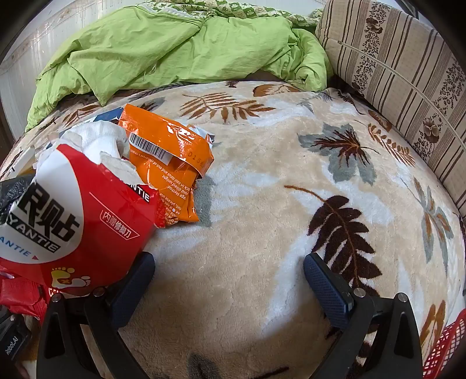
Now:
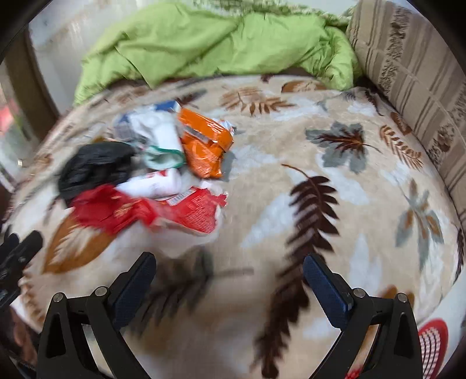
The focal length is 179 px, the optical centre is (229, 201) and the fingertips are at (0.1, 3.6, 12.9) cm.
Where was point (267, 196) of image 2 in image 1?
[278, 241]
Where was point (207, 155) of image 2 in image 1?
[171, 185]
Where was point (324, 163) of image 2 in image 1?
[333, 177]
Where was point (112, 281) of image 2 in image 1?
out of view
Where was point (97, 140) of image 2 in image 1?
[26, 171]
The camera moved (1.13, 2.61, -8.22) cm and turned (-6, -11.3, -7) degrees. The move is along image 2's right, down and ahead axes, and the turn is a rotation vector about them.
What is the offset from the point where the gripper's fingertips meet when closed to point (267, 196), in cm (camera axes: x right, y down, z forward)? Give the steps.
Same point in image 1: (278, 241)
Lens distortion: small
Corrected for the turn = (278, 241) rotated by (6, 11.3, 7) degrees = (313, 232)
Parallax in x = 313 - 267 = 46 px
Pixels from centre = 313 - 229 = 84 px
Depth = (focal length * move right - pixels from centre * move ahead) / parallax = (179 * 1.13 - 84 * (-8.22)) / 46 = (202.27 - (-690.48)) / 46 = 892.75 / 46 = 19.4 cm
Right of the camera = (x - centre x) * depth / focal length = (267 - 229) * 19.4 / 179 = 4.1 cm
Down from the camera = (y - centre y) * depth / focal length = (196 - 201) * 19.4 / 179 = -0.5 cm
Offset = (right, down, depth) - fingertips = (4.1, -0.5, 19.4) - (0.1, 3.6, 12.9) = (4.0, -4.1, 6.5) cm
Is that point where the fingertips would close? no
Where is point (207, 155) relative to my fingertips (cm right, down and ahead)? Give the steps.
Same point in image 1: (171, 185)
Lens distortion: small
Corrected for the turn = (171, 185) rotated by (6, 11.3, 7) degrees = (211, 162)
Parallax in y = 162 - 155 = 7 px, too small to triangulate
Estimated depth: about 19.3 cm
Right of the camera: about -2.5 cm
Down from the camera: about -5.1 cm
Offset = (right, down, depth) - fingertips = (-2.5, -5.1, 19.3) - (0.1, 3.6, 12.9) = (-2.6, -8.7, 6.4) cm
Is that point where the fingertips would close? no
